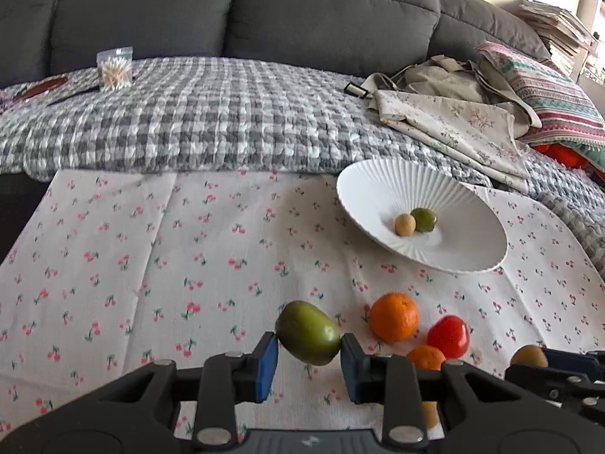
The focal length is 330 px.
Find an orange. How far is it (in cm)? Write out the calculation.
Location: (393, 317)
Opposite edges: (371, 329), (416, 306)
Span in pixels = √((416 - 371)² + (329 - 306)²) = 51 px
Physical span ≈ 4.2 cm
Depth = focal length · physical span / span in pixels = 330 · 4.2 / 51 = 27.2 cm
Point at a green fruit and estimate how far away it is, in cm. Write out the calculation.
Location: (305, 329)
Opposite edges: (281, 312), (334, 356)
Span in pixels = √((334 - 281)² + (356 - 312)²) = 69 px
Physical span ≈ 3.2 cm
Depth = focal length · physical span / span in pixels = 330 · 3.2 / 69 = 15.3 cm
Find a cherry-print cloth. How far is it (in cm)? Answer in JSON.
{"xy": [125, 272], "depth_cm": 27.3}
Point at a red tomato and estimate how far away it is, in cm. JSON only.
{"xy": [449, 333], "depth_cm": 25.3}
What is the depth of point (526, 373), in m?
0.148
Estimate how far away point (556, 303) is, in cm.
33.1
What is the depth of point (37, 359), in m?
0.190
